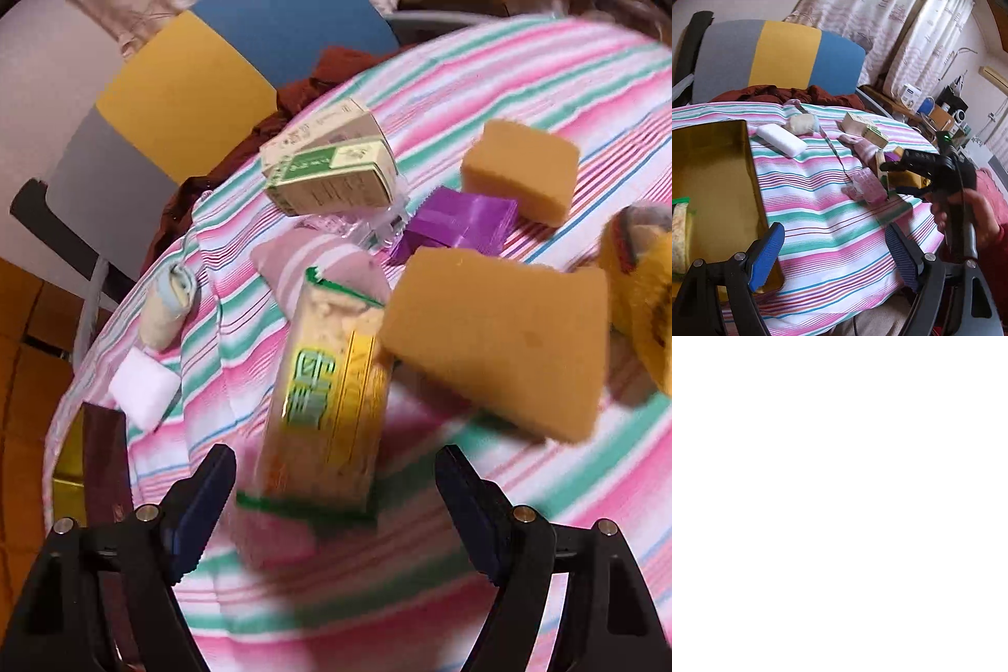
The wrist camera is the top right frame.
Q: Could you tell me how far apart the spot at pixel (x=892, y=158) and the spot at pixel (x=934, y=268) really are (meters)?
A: 0.369m
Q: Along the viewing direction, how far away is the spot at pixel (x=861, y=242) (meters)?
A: 0.214m
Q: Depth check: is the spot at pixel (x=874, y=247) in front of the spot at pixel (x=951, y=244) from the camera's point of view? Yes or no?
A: no
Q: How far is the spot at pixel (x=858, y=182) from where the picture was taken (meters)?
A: 0.279m
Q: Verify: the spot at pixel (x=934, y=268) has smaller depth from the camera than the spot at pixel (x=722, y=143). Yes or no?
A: yes
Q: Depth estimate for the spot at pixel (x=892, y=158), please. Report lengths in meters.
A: 0.407m
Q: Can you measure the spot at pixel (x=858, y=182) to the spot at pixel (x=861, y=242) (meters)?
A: 0.105m
